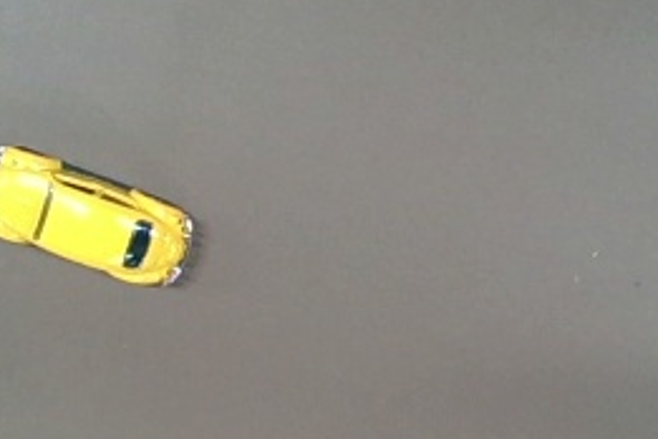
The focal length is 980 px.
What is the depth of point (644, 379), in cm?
54.5
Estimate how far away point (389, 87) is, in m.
0.515
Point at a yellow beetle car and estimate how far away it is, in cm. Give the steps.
Position in the image: (39, 200)
Opposite edges: (71, 257), (98, 178)
Size in pixels = √((98 - 71)² + (257 - 178)²) = 83 px
Actual size ≈ 4.4 cm
Distance = focal length · actual size / size in pixels = 980 · 4.4 / 83 = 52.0 cm
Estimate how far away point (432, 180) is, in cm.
52.4
